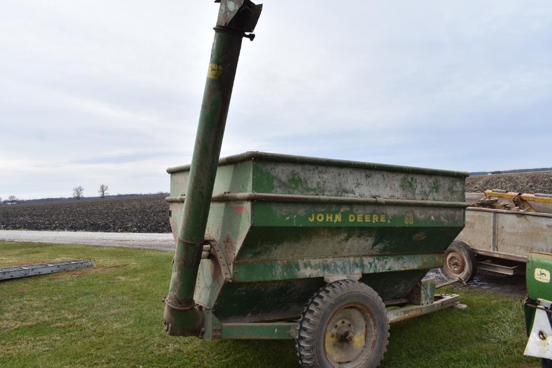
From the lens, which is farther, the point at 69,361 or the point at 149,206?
the point at 149,206

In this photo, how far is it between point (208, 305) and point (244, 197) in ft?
3.89

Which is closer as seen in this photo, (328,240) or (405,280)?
(328,240)

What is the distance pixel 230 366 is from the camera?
4081 mm

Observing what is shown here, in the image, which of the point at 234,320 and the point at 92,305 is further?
the point at 92,305

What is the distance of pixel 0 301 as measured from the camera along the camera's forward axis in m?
6.42

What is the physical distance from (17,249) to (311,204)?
12445 millimetres

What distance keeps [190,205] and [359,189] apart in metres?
1.60

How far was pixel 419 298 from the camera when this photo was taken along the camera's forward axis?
5098 mm

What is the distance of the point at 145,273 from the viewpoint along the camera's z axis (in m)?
8.35

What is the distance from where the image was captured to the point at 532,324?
140 inches

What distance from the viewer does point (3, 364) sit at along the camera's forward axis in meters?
4.15

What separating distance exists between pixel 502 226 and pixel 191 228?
588 centimetres

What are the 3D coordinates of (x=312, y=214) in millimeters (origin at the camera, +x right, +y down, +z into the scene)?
(320, 267, 3699)

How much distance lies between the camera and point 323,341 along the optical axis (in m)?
3.66

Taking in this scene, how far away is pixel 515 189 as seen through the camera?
2743 cm

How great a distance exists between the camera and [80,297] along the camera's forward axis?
659cm

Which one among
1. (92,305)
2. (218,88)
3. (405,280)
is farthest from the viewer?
(92,305)

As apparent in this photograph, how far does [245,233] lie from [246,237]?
38mm

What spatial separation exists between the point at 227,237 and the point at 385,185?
5.41 ft

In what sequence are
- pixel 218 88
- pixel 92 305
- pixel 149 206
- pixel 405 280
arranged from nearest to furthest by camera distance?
pixel 218 88
pixel 405 280
pixel 92 305
pixel 149 206

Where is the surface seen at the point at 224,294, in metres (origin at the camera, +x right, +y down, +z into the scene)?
(-0.45, 0.97, 3.73)

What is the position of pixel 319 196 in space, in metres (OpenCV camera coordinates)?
(0.38, 0.11, 3.72)
